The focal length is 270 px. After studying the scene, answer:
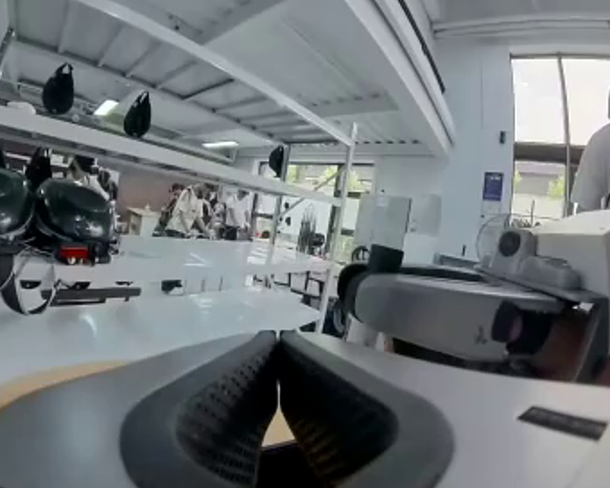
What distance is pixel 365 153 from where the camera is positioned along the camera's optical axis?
4849mm

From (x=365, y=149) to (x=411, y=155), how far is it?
2.853 ft

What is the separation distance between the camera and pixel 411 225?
442.5 cm

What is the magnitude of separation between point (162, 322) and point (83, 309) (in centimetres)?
43.1

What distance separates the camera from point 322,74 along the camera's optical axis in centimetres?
266.9

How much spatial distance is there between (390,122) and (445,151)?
996mm

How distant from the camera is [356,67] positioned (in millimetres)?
2439

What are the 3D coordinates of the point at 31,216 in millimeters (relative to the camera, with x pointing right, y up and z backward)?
(-881, 53, -626)

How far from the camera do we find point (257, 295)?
82.31 inches

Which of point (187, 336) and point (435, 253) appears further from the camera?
point (435, 253)

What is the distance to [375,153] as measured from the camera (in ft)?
15.544

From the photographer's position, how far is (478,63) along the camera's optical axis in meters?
3.677

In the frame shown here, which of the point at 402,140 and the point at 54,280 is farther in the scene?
the point at 402,140

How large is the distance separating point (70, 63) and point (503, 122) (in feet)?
17.295

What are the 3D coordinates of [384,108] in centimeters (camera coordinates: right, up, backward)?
(99.9, 159.8, -297.1)

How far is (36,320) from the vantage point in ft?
2.962

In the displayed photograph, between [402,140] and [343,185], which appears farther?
[402,140]

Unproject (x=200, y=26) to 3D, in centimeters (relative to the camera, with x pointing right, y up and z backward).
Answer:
(-93.0, 197.6, -185.9)

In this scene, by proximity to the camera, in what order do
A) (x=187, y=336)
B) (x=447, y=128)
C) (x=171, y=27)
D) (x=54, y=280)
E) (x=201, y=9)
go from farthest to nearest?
(x=447, y=128), (x=171, y=27), (x=201, y=9), (x=187, y=336), (x=54, y=280)

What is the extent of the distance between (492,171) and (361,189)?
89.20 inches

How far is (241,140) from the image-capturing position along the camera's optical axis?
14.570 ft

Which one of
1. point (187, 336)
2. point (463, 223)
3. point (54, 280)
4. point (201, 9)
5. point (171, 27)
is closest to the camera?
point (54, 280)

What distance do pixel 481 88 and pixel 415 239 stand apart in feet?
9.164
